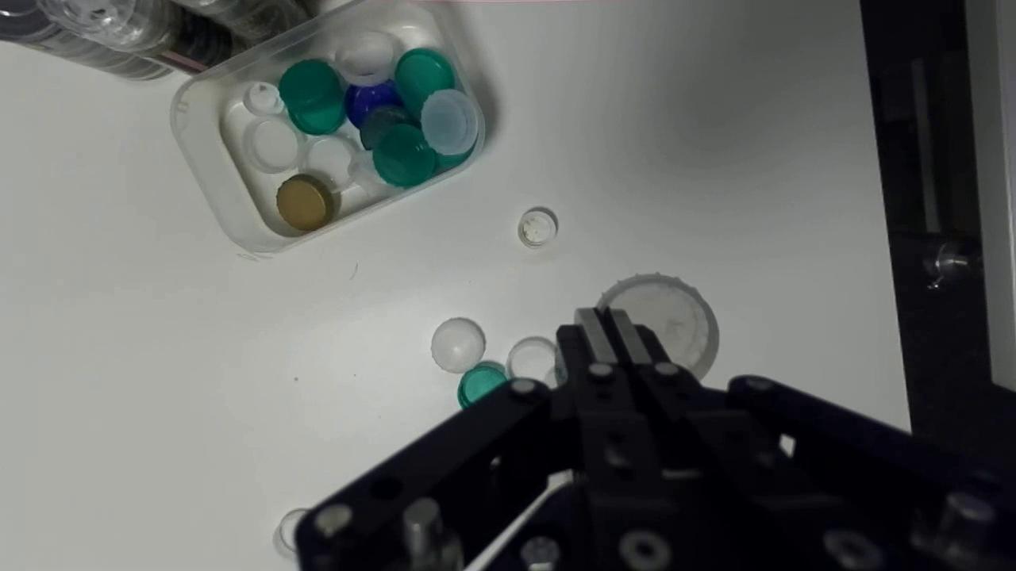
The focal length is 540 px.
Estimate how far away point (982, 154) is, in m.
0.391
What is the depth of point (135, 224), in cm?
39.9
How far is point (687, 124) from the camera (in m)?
0.386
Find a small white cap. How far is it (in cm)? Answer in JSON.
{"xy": [538, 228], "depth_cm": 39.7}
